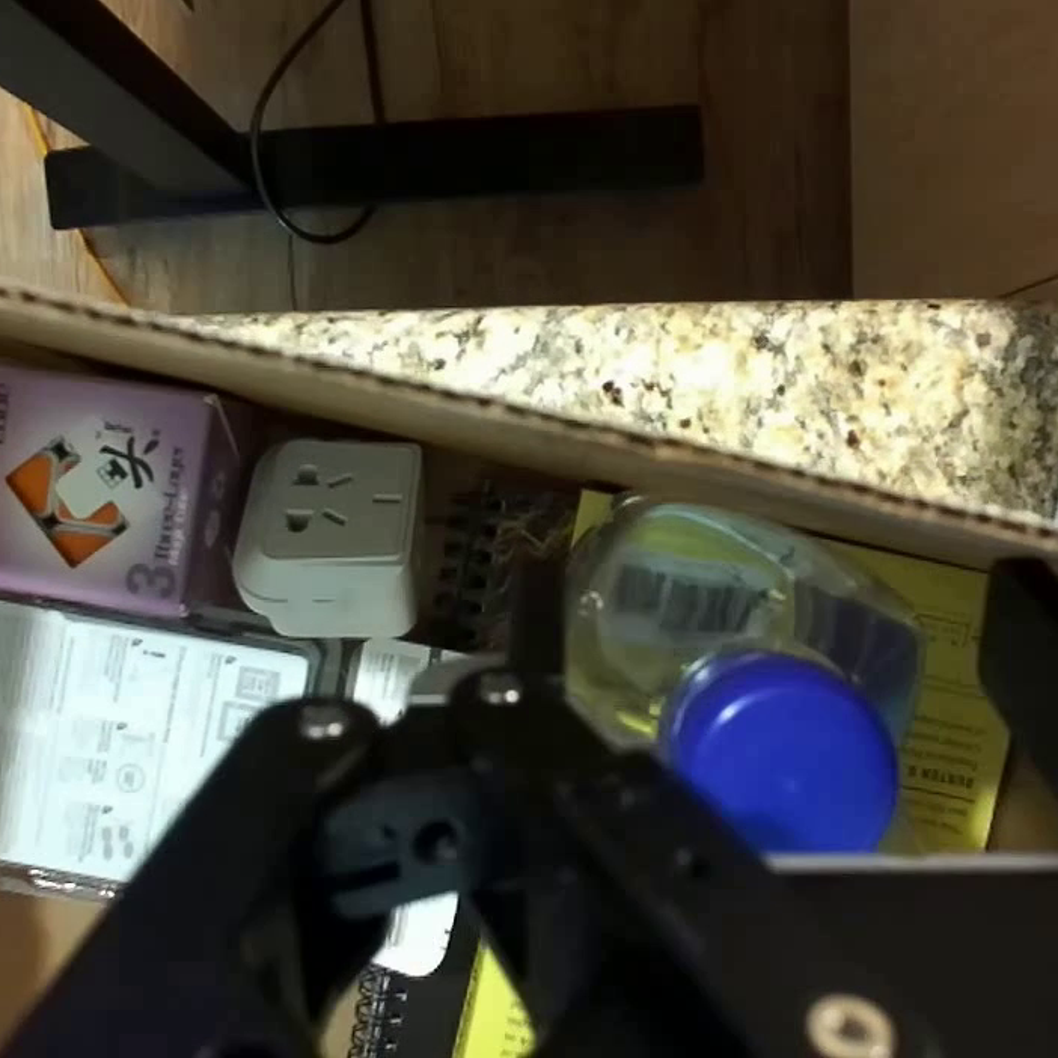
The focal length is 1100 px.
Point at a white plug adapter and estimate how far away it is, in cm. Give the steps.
Pixel: (330, 531)
Opposite edges: (322, 638), (330, 440)
Span in the image = √((330 - 322)² + (638 - 440)²) = 198 px
Real span ≈ 5.8 cm
Distance from the camera = focal length × real span / span in the image = 1100 × 5.8 / 198 = 32.2 cm
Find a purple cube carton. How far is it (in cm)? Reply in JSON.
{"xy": [94, 493], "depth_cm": 29.6}
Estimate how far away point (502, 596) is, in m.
0.35
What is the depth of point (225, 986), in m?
0.08
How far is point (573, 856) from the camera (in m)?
0.09
